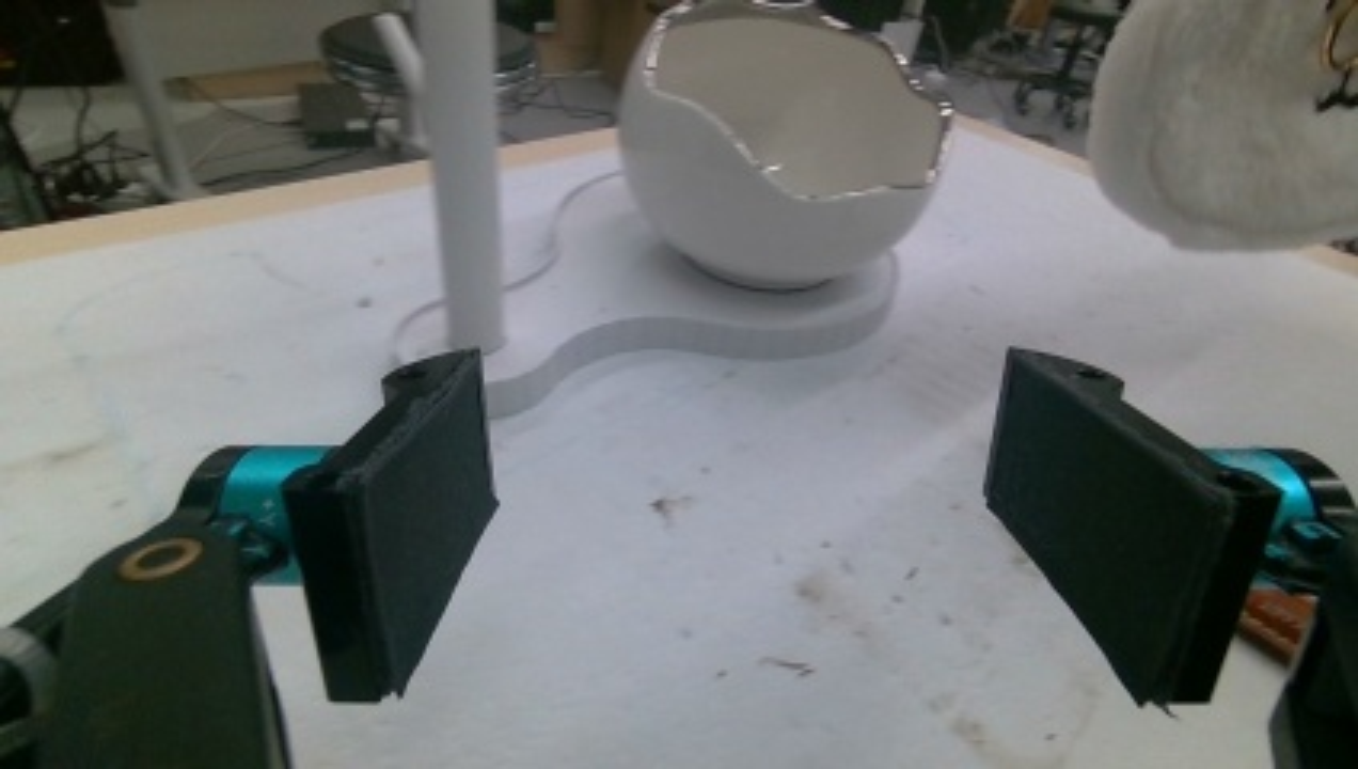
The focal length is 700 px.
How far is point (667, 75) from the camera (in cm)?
29.4
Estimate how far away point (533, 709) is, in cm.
16.2
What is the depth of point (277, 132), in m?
1.939
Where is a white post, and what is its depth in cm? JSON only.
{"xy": [446, 49], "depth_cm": 18.7}
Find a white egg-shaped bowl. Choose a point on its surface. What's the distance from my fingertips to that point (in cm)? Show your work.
Where the fingertips would meet: at (738, 430), depth ~ 11.4 cm
White egg-shaped bowl: at (786, 126), depth ~ 33.5 cm
Ahead = object depth - fingertip depth = 33.5 - 11.4 = 22.1 cm
Right of the fingertips ~ 4.2 cm
Down from the fingertips ~ -13.2 cm
Straight-line distance = sqrt(ahead**2 + right**2 + down**2) = sqrt(22.1**2 + 4.2**2 + (-13.2)**2) = 26.1 cm
